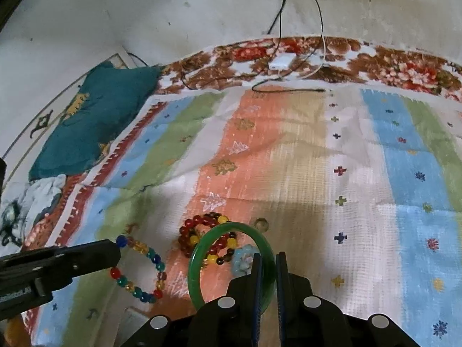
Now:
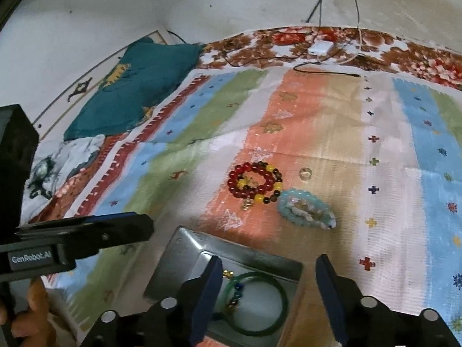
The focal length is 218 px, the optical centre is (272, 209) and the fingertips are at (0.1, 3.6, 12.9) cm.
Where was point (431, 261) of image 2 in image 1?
[407, 315]
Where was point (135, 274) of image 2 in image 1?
[101, 343]
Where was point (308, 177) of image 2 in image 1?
[264, 229]
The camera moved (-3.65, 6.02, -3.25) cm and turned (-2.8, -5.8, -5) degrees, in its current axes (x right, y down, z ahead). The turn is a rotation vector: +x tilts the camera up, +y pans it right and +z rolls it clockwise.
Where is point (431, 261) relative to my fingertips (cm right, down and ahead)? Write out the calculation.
Match in image 1: (407, 315)
Lens distortion: too large to triangulate
Depth ≈ 21.3 cm
Right of the camera ≈ 19.9 cm
Down from the camera ≈ 6.5 cm
Offset = (right, down, depth) − fingertips = (19.9, 6.5, 21.3) − (0.1, 3.6, 12.9) = (19.8, 2.9, 8.4) cm
Is that point where the fingertips would close? no
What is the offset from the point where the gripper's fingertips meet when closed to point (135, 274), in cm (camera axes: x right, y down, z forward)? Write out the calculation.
Match in image 1: (101, 343)
Lens distortion: too large to triangulate
Depth ≈ 25.6 cm
Right of the camera ≈ -19.5 cm
Down from the camera ≈ 9.2 cm
Offset = (right, down, depth) − fingertips = (-19.5, 9.2, 25.6) − (0.1, 3.6, 12.9) = (-19.6, 5.6, 12.7) cm
Is that point where the fingertips would close? no
